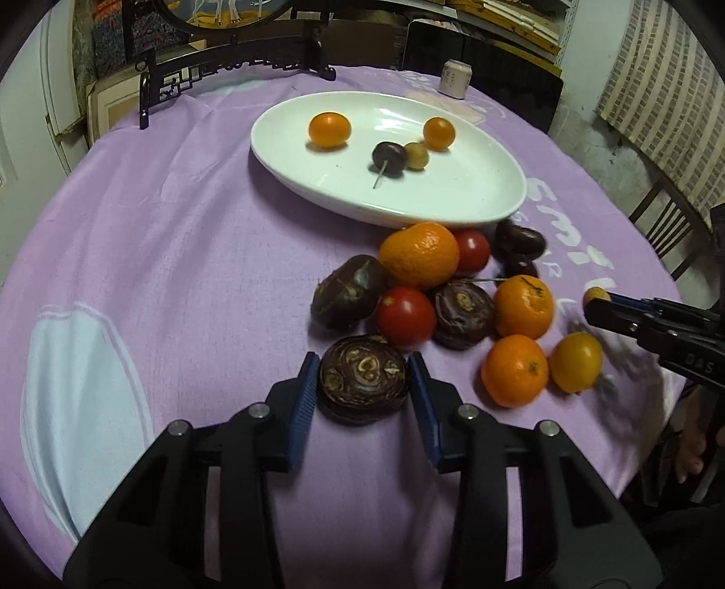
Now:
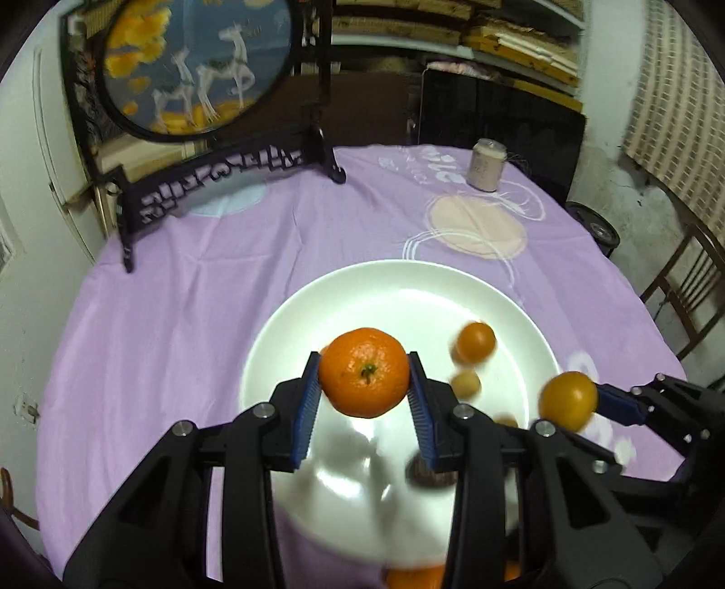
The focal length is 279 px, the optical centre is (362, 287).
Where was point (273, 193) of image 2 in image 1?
[274, 83]
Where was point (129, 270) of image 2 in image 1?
[143, 127]
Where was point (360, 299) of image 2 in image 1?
[348, 111]
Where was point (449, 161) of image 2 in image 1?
[424, 80]
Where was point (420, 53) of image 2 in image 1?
[408, 9]
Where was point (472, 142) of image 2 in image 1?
hidden
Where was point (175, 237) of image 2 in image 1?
[189, 102]
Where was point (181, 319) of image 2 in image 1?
[196, 128]
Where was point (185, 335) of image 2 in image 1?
[199, 134]
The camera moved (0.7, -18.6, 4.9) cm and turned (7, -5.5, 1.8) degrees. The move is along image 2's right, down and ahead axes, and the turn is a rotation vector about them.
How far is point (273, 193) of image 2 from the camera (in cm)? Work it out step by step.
In image 1: (274, 83)
Lens distortion: too large to triangulate
Depth: about 42.9 cm
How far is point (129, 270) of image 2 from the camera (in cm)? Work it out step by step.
In image 1: (143, 127)
Lens distortion: too large to triangulate
Depth: about 29.7 cm
